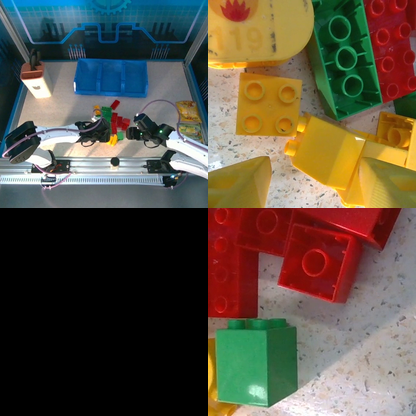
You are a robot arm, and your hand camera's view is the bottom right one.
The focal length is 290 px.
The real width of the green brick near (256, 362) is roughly 4 cm.
